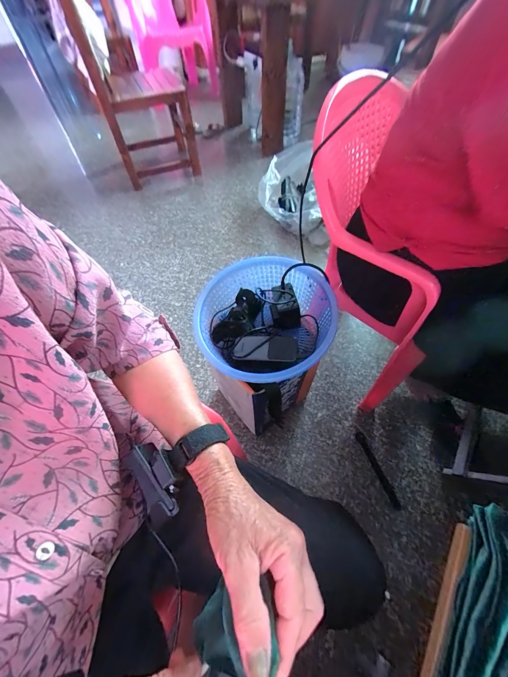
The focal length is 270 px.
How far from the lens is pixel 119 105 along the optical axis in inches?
53.00

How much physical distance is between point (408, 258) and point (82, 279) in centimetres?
50.5

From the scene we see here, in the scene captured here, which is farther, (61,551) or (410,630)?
(410,630)

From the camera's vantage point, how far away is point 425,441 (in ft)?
2.57

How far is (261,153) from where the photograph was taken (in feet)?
5.69

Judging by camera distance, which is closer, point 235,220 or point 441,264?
point 441,264

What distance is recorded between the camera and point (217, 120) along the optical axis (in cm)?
179.6

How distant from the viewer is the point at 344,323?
103.5cm

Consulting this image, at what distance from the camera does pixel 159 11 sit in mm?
1743

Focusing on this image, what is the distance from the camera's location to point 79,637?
0.27 metres

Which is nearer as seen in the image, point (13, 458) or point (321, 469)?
point (13, 458)

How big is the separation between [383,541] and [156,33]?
8.770 feet

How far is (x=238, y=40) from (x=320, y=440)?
78.25 inches

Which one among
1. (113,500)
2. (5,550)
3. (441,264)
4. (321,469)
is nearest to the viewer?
(5,550)

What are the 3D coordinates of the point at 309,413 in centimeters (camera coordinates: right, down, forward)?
(17.1, 23.2, 84.0)

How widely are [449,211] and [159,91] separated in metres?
1.45

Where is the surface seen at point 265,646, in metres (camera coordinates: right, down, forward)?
(0.008, 0.209, 0.185)

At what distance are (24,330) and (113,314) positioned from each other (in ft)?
0.32

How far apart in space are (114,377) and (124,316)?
0.284 ft

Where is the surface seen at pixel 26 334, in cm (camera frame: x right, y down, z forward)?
(-15.0, -0.3, 18.0)

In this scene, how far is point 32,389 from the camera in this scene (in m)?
0.21

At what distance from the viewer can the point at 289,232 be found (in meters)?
1.31

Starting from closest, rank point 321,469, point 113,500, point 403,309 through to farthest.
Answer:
point 113,500
point 403,309
point 321,469
